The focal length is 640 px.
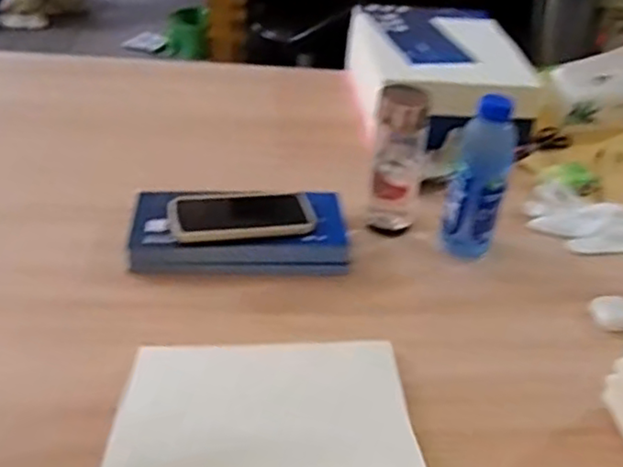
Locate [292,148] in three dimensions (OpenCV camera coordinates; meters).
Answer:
(-0.028, -0.132, 1.041)

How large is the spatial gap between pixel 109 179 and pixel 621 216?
2.398 ft

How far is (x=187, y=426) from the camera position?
0.507m

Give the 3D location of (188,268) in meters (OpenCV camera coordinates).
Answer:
(-0.144, 0.043, 0.775)

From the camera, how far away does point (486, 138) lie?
752 mm

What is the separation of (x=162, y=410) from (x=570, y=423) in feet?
1.281

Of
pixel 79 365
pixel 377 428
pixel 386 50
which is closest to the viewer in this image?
pixel 377 428

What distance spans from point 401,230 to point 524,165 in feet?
0.990

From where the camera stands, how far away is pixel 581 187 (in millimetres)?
956

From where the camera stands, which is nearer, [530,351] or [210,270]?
[530,351]

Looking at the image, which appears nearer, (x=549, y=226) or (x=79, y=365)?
(x=79, y=365)

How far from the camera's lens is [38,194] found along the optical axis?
88.0 centimetres

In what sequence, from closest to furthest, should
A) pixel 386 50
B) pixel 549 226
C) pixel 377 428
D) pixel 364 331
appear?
pixel 377 428
pixel 364 331
pixel 549 226
pixel 386 50

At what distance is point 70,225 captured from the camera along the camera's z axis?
2.730 ft

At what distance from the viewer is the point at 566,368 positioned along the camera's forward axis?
26.60 inches

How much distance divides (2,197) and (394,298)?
1.703 ft

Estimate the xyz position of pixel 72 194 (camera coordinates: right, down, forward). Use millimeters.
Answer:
(-314, -48, 888)

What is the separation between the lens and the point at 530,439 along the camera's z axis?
0.593 meters

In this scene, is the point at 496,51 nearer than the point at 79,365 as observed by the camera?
No

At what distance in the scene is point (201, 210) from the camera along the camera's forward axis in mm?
795

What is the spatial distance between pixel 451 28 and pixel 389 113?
1.583 ft

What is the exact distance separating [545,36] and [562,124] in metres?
0.278

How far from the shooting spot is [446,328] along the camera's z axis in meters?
0.741
